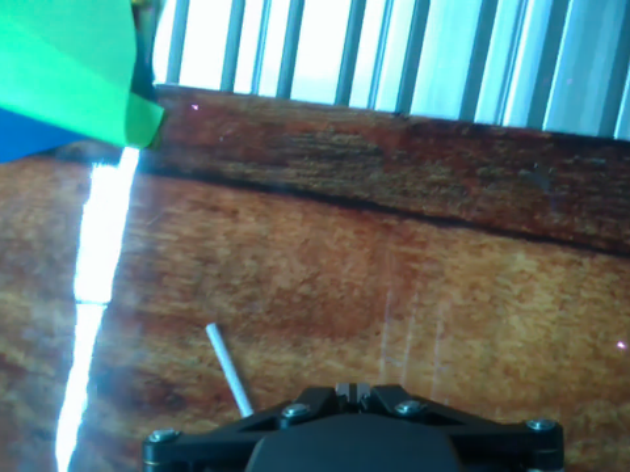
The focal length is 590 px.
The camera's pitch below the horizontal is 71°.
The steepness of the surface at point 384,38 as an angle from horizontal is 1°.
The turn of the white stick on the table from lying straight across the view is 64°.
